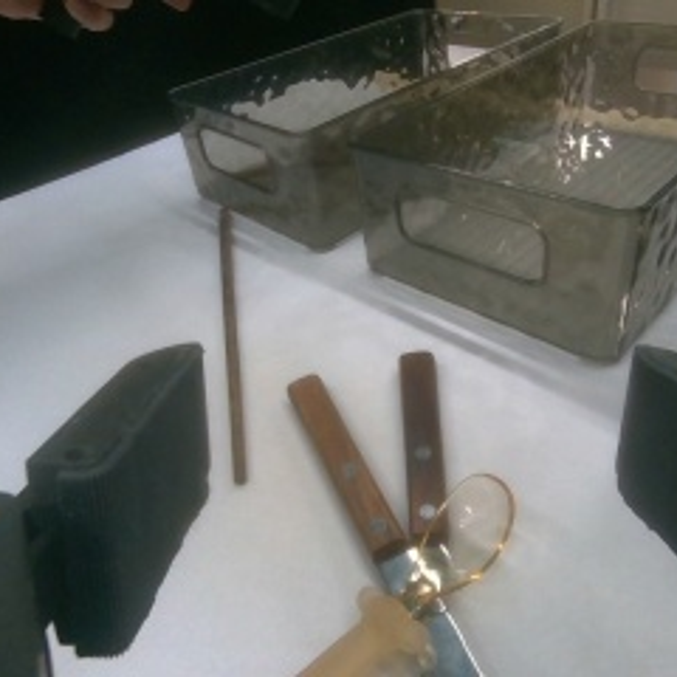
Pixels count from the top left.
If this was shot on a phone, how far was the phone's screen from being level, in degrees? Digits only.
53
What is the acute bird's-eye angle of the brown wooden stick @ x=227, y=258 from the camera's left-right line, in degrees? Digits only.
80
